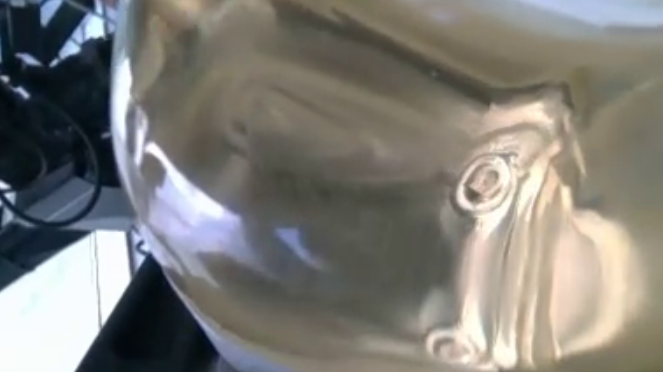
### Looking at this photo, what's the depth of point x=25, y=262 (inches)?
21.8 inches

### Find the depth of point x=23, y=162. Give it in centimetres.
48.5 centimetres

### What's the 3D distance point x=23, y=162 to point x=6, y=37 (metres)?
0.104 metres

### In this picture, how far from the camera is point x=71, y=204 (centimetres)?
51.5 centimetres

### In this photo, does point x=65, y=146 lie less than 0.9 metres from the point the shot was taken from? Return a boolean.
true

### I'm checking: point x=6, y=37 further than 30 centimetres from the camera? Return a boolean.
true

